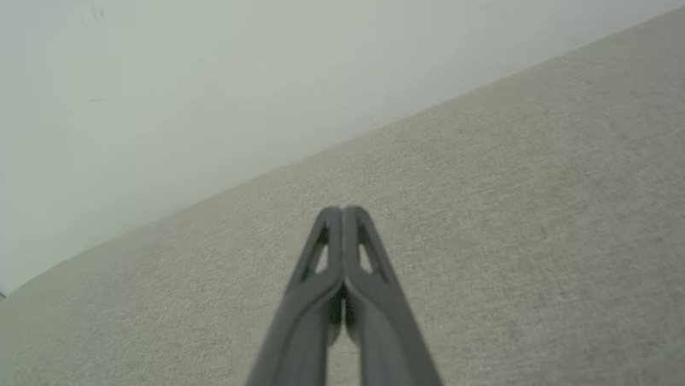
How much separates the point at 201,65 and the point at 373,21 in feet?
0.830

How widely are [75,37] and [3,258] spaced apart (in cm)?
58.2

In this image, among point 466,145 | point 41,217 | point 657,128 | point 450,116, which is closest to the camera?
point 657,128

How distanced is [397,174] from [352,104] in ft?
0.974

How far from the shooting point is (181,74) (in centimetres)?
61.2

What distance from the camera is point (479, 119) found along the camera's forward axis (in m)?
0.356

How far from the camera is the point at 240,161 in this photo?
0.686 m

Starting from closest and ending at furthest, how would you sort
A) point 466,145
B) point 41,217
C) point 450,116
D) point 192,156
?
1. point 466,145
2. point 450,116
3. point 192,156
4. point 41,217

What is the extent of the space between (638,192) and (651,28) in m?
0.232

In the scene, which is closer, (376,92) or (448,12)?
(448,12)

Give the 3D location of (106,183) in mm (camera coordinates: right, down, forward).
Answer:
(-421, -18, 740)

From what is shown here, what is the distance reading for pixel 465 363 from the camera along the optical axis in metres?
0.190

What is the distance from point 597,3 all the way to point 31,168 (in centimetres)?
91.9

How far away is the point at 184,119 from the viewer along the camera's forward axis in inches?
25.70

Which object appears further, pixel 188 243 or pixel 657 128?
pixel 188 243

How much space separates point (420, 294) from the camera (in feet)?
0.758

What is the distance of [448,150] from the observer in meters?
0.337

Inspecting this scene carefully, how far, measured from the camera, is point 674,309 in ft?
0.552

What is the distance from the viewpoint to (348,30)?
1.828 feet

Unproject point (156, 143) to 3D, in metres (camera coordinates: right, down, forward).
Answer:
(-0.303, -0.082, 0.682)

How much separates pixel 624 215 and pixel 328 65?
1.476ft

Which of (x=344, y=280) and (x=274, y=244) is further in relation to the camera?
(x=274, y=244)

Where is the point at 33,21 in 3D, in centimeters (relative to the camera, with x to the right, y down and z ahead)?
(-44.3, -24.5, 58.6)
